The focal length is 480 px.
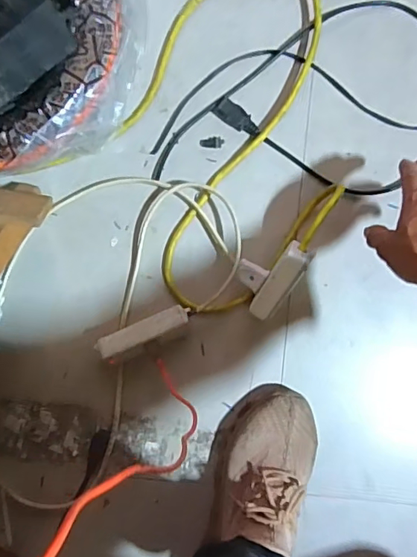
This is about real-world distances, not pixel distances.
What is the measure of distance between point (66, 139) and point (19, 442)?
1.311ft

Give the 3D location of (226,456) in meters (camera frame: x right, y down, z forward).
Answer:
(0.022, 0.232, 0.609)

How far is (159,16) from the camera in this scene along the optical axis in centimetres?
65.3

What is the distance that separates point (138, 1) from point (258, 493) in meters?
0.61

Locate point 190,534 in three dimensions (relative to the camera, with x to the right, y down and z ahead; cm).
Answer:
(-2.5, 35.4, 63.7)

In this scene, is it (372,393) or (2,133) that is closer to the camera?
(2,133)

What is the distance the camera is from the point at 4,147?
1.902ft

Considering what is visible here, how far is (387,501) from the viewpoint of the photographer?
64.3 centimetres

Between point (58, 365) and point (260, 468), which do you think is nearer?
point (260, 468)

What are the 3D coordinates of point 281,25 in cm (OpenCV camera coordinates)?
(9.0, -31.9, 65.3)

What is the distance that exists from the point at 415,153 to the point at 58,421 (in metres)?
0.59

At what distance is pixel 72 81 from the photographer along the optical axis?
22.83 inches

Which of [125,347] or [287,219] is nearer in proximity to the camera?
[125,347]

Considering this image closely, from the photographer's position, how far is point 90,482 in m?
0.62

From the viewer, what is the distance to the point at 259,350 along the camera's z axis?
650 mm

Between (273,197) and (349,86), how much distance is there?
0.565 ft

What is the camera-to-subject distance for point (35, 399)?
0.64 metres

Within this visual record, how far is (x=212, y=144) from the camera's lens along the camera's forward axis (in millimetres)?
649

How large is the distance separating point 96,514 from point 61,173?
455 millimetres

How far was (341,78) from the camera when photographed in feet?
2.17

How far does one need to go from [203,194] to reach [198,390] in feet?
0.85
